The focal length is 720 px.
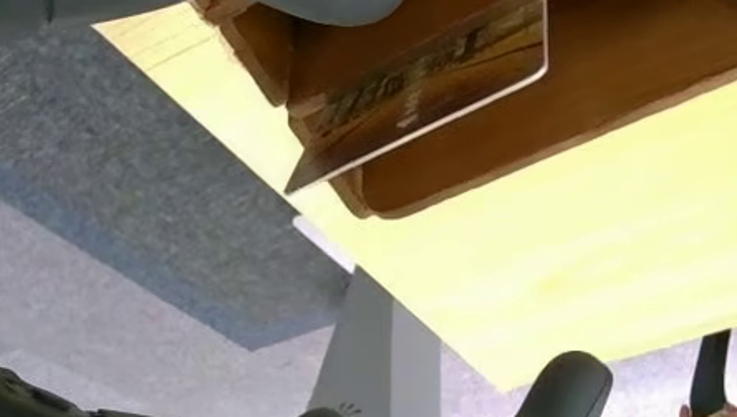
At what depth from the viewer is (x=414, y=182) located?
173 millimetres

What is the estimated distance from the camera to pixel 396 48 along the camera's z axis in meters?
0.164

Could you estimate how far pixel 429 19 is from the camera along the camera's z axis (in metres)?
0.163

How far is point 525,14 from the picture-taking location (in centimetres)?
14.5

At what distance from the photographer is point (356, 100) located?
0.534 feet

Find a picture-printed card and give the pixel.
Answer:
(419, 88)

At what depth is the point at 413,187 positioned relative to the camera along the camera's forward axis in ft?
0.567
